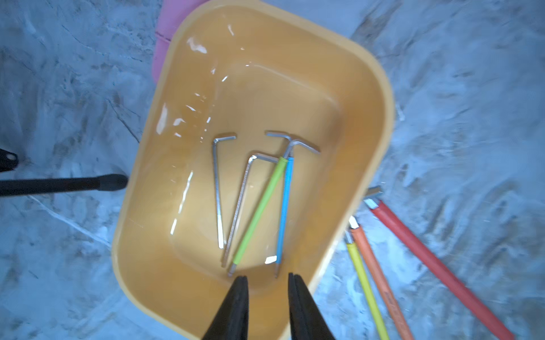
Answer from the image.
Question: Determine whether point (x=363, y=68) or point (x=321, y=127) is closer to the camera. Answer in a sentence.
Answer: That's point (x=363, y=68).

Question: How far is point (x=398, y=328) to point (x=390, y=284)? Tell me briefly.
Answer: About 4.2cm.

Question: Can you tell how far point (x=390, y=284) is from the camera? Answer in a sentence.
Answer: The camera is 20.2cm from point (x=390, y=284).

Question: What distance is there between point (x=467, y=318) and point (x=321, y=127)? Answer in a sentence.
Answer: I get 23.8cm.

